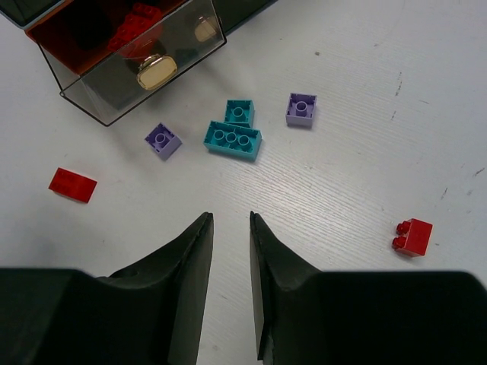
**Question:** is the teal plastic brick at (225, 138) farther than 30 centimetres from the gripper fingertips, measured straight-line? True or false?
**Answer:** False.

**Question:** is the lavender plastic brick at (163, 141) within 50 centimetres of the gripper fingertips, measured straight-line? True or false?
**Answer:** True.

